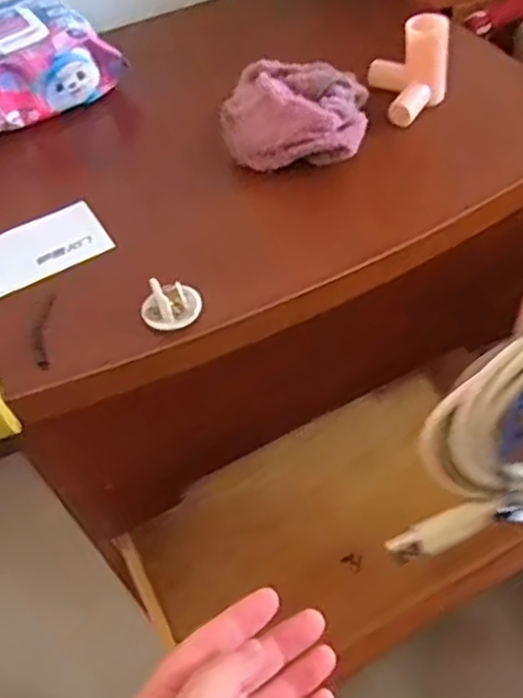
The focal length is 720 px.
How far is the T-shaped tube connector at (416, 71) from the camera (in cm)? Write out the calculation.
Edge pixels: (409, 19), (408, 126)
Actual size: about 7.7 cm
Size in the image = sqrt((409 - 408)^2 + (126 - 19)^2) = 107 px
Distance = focal length * actual size / size in the image = 720 * 7.7 / 107 = 51.8 cm
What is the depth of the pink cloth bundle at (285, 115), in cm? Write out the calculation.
Edge pixels: (220, 118), (368, 118)
Actual size: about 10.1 cm
Size in the image = 368 - 220 = 148 px
Distance = focal length * actual size / size in the image = 720 * 10.1 / 148 = 49.1 cm
